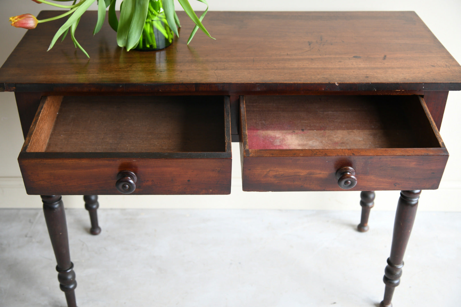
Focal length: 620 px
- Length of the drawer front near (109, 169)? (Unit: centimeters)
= 41.0
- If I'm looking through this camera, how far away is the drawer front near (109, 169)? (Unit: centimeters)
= 122.8
